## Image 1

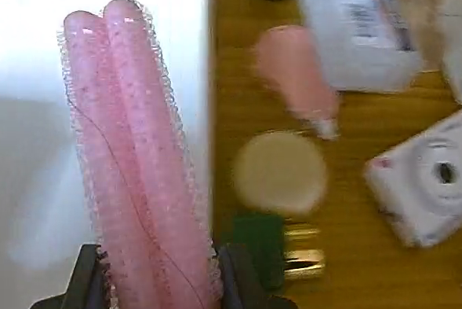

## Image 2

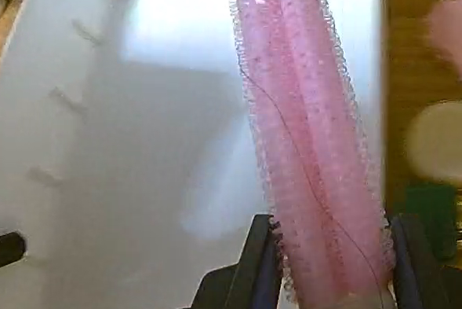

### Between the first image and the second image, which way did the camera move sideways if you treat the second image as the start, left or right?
right

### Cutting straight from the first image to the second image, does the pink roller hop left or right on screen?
right

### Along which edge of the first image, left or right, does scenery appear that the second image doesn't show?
right

